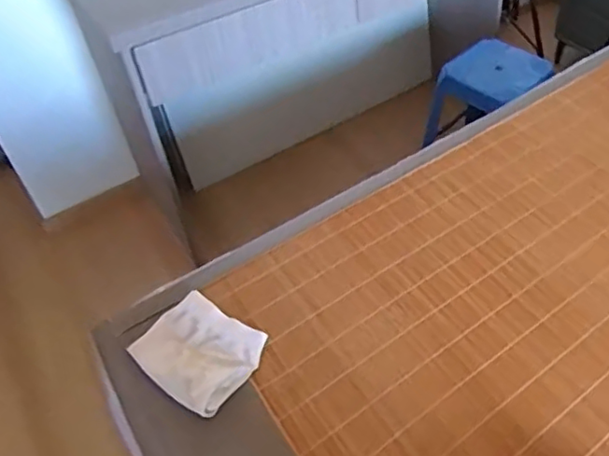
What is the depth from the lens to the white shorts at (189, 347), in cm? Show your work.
Opposite edges: (238, 319), (167, 395)
Physical span parallel to the image plane: about 15.9 cm
Span in the image = sqrt((238 - 167)^2 + (395 - 319)^2) = 104 px
Focal length: about 610 px
Distance = focal length * physical span / span in the image = 610 * 15.9 / 104 = 93.3 cm
